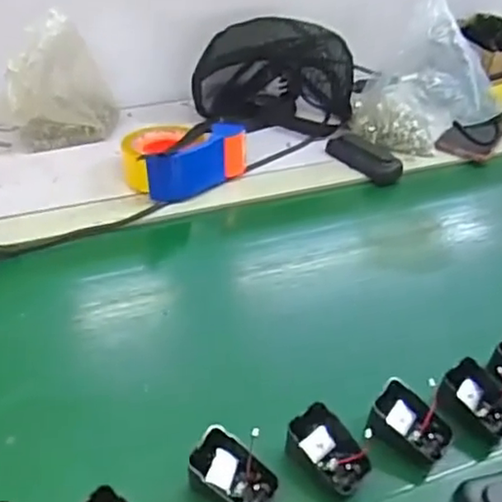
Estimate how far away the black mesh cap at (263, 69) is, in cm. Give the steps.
Edges: (191, 78), (353, 78)
Actual size: about 24.3 cm
Size in pixels = 353 - 191 = 162 px
Focal length: about 630 px
Depth = focal length * actual size / size in pixels = 630 * 24.3 / 162 = 94.5 cm
